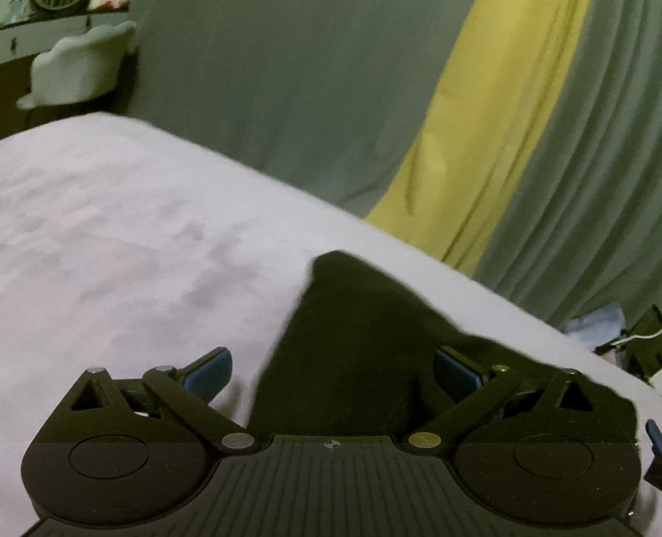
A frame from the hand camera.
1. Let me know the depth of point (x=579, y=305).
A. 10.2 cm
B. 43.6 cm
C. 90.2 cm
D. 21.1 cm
C. 90.2 cm
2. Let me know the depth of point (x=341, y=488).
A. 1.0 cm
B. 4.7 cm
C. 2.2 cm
B. 4.7 cm
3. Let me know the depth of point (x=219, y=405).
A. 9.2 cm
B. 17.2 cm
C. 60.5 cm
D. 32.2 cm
B. 17.2 cm
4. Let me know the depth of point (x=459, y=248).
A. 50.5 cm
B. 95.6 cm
B. 95.6 cm
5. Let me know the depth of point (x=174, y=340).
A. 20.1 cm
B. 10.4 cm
A. 20.1 cm
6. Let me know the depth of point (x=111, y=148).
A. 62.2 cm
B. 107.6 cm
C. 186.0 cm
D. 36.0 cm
D. 36.0 cm
